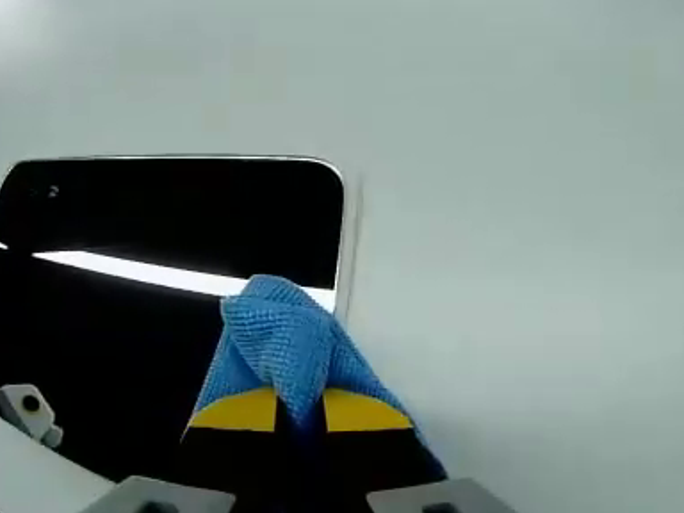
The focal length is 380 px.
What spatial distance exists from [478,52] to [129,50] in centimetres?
23.3

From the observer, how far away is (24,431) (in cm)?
12.4

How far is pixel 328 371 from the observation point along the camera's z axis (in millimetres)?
103

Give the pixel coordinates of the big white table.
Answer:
(526, 93)

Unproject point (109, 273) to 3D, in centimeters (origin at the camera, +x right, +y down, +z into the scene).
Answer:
(-10.6, 1.0, 14.9)

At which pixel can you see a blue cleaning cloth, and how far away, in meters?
(284,342), 0.094 meters

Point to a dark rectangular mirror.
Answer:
(143, 280)

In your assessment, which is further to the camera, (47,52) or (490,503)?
(47,52)

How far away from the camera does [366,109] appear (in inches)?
6.89

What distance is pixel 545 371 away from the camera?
13.6 cm

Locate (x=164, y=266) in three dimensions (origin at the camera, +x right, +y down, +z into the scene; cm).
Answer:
(-7.6, 0.5, 14.9)

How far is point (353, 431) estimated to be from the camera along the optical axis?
0.084 metres

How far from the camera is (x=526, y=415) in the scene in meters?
0.131

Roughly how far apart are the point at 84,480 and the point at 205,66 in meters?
0.234

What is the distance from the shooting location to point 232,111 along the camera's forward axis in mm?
177

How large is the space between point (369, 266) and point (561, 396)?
103 mm

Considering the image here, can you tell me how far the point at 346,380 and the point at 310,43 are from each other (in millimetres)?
182

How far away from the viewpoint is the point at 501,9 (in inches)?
7.97

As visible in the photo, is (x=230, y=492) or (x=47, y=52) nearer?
(x=230, y=492)

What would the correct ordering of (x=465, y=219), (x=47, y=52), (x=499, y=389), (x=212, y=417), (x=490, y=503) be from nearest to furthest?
(x=490, y=503) < (x=212, y=417) < (x=499, y=389) < (x=465, y=219) < (x=47, y=52)
